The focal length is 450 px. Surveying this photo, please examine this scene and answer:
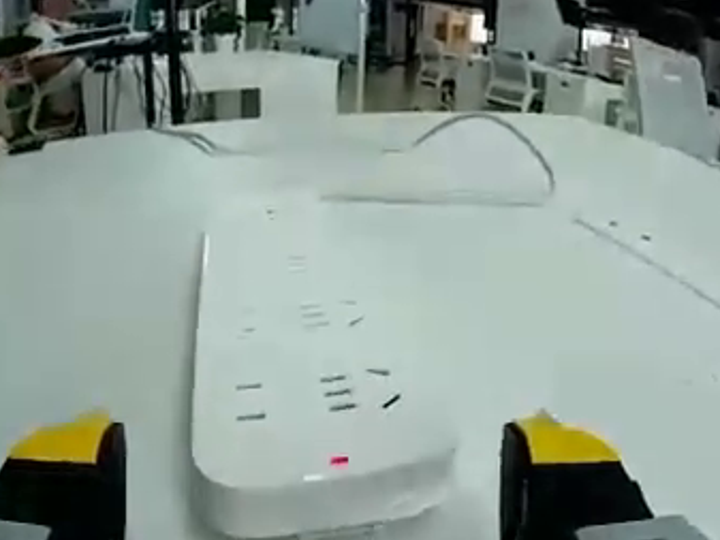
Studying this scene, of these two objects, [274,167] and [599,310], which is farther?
[274,167]

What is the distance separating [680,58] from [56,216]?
1.577 meters

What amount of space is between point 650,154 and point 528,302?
61.6 cm

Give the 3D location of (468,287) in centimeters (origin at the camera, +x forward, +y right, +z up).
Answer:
(25.4, 6.3, -1.0)

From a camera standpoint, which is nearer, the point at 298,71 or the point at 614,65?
the point at 298,71

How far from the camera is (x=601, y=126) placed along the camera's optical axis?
854mm

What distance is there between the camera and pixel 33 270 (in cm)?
22.7

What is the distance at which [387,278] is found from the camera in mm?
258

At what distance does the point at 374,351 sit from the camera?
0.140 m

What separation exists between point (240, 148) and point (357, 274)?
35.1cm

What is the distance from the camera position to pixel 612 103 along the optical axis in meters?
3.143

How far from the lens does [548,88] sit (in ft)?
10.412

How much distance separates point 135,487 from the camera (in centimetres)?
12.3

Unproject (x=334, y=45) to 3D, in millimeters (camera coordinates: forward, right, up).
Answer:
(2382, -129, 1299)

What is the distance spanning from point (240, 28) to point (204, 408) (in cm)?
333.8

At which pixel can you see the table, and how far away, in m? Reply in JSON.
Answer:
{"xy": [16, 346], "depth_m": 0.168}

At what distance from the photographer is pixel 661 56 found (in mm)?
985

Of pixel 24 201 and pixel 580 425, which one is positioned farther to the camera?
pixel 24 201
